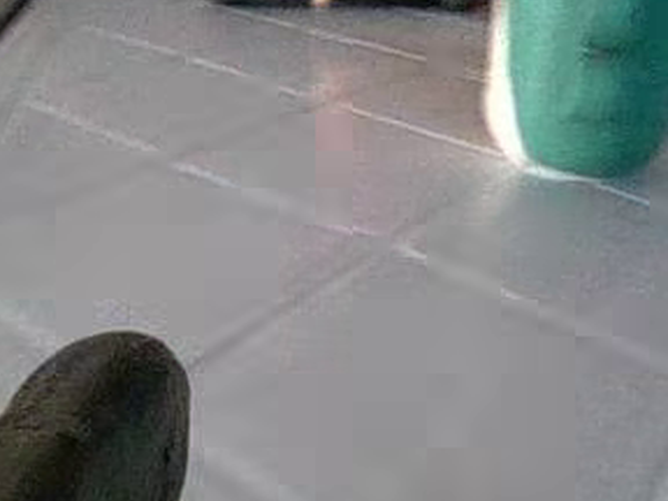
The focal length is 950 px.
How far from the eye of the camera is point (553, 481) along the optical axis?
19.6 cm

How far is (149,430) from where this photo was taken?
0.090 m

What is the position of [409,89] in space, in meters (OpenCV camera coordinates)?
(0.039, -0.081, 0.483)

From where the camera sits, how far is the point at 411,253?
0.983ft

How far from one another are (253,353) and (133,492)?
0.155 meters

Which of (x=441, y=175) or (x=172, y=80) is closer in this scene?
(x=441, y=175)

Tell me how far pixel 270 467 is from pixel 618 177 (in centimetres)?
22.9

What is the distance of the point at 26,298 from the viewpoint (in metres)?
0.265

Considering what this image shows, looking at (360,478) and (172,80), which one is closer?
(360,478)

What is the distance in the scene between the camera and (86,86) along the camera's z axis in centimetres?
46.2

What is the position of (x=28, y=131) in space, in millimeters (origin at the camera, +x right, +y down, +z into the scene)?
(-121, -47, 400)

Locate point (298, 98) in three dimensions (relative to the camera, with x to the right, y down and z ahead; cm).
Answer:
(-1.6, -7.1, 45.6)

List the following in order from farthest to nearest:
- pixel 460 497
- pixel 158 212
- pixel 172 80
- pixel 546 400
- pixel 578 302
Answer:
pixel 172 80, pixel 158 212, pixel 578 302, pixel 546 400, pixel 460 497

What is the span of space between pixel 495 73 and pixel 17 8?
1.241 feet

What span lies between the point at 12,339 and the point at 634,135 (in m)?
0.236

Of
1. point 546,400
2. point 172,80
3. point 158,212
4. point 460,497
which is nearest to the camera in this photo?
point 460,497

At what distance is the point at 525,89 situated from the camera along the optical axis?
35.6cm

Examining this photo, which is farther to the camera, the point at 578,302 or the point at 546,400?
the point at 578,302

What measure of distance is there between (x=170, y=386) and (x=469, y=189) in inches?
10.64

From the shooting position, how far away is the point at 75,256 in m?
0.291

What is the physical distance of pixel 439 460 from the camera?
0.662 ft

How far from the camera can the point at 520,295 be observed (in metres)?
0.276

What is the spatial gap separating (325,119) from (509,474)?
10.19 inches
